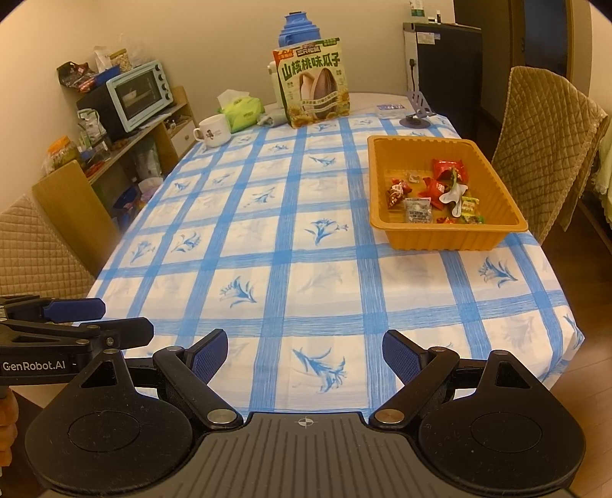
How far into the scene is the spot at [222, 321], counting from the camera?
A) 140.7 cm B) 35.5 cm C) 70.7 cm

B) 35.5 cm

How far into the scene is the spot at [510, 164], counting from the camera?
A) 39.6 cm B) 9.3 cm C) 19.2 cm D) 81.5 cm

D) 81.5 cm

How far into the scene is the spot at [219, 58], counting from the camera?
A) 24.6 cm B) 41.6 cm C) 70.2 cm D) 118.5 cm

D) 118.5 cm

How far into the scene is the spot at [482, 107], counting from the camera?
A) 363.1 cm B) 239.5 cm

B) 239.5 cm

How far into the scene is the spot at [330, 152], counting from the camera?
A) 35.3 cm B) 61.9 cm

B) 61.9 cm

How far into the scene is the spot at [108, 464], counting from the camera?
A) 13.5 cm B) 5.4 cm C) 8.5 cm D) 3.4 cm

D) 3.4 cm

